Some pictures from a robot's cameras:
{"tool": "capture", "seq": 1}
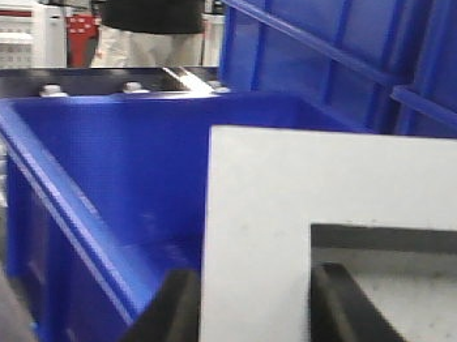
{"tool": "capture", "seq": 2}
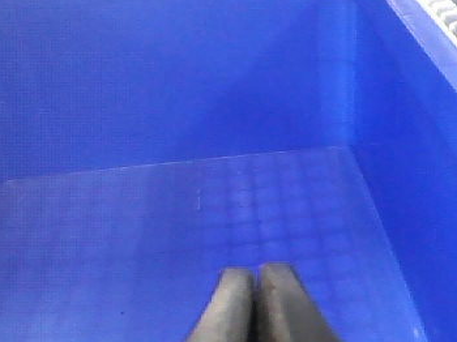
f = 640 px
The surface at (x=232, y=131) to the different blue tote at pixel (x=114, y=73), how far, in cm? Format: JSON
{"value_cm": 10.5}
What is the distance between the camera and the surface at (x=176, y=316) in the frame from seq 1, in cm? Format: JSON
{"value_cm": 9.6}
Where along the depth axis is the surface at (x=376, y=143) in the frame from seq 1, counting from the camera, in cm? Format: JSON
{"value_cm": 13.4}
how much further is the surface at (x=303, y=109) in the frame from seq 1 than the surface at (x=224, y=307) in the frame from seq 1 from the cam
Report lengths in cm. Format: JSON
{"value_cm": 61.7}
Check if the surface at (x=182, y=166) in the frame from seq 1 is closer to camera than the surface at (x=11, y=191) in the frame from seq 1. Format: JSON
{"value": false}
